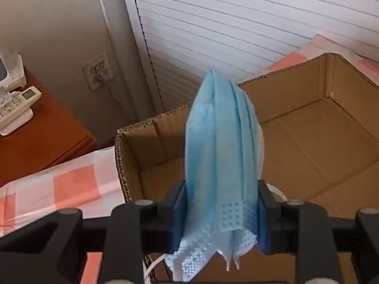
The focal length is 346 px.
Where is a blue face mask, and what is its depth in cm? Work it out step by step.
Pixel: (222, 161)
Edge pixels: (184, 174), (257, 184)
Size in pixels = sqrt((257 - 184)^2 + (184 - 174)^2) = 74 px
True size: about 3.0 cm
Depth = focal length * true size / size in pixels = 346 * 3.0 / 74 = 14.0 cm
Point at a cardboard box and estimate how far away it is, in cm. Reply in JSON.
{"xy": [354, 137], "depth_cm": 35.1}
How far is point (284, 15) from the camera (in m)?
0.573
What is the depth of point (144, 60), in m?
1.029
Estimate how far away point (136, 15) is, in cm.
91.8
